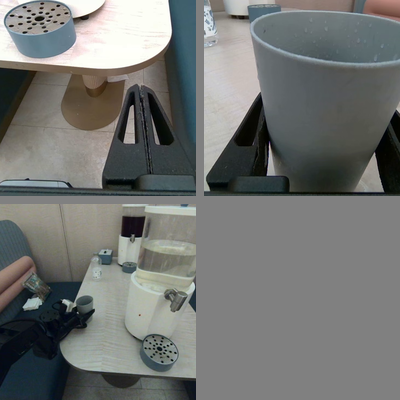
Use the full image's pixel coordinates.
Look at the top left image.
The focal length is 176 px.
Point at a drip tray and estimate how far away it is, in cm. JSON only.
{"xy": [39, 28], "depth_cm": 30.2}
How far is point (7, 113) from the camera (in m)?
0.98
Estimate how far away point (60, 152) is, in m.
0.94
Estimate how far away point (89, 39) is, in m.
0.36
